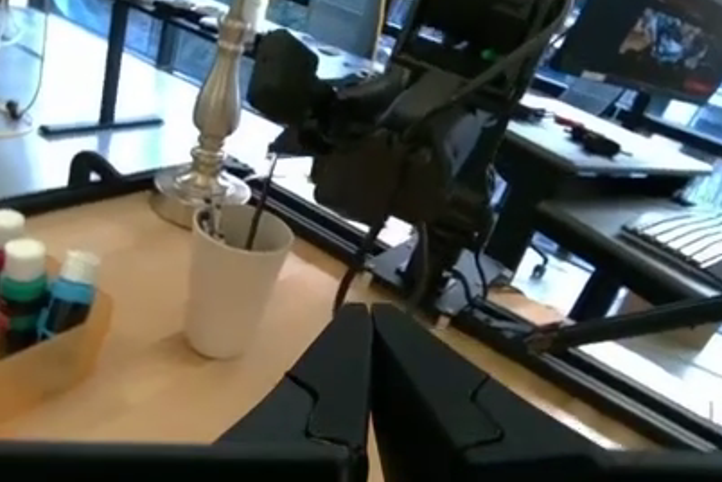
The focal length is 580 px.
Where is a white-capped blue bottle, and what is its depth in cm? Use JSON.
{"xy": [63, 313], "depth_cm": 42.6}
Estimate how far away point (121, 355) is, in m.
0.49
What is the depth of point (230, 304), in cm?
48.9
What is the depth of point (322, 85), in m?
0.43
